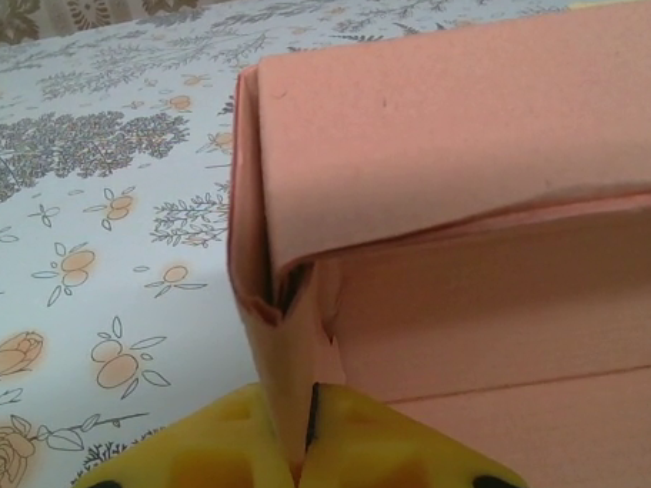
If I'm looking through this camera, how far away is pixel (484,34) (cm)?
7.3 cm.
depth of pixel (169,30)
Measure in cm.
40.4 cm.
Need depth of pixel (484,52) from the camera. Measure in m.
0.070 m.
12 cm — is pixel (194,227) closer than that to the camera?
No.
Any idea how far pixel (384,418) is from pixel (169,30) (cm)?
39.4 cm.
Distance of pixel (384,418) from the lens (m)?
0.080 m.
